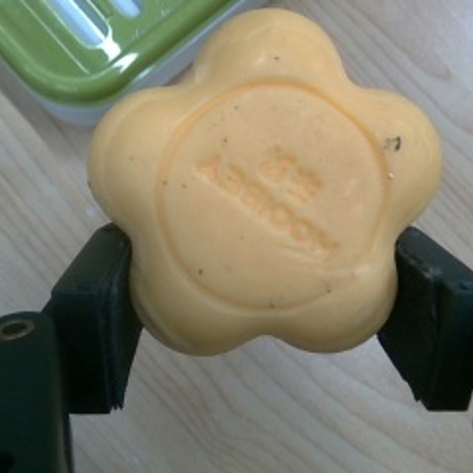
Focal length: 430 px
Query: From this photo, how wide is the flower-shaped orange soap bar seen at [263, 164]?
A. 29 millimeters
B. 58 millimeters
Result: B.
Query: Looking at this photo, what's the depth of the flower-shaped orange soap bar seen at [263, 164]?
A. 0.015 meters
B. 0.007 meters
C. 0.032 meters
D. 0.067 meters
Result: D.
